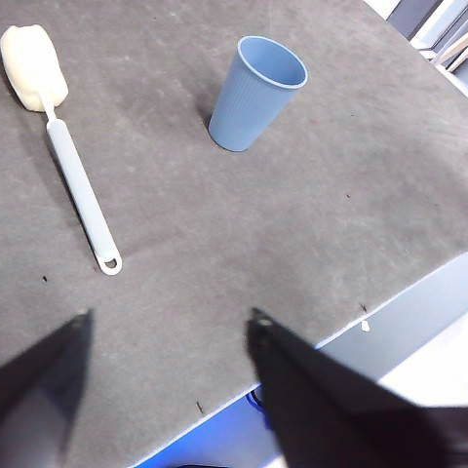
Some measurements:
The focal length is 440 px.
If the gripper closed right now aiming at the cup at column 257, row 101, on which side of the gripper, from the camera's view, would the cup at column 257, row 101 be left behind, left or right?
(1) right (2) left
(1)
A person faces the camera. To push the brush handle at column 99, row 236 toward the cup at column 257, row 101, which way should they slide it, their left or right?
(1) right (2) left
(2)
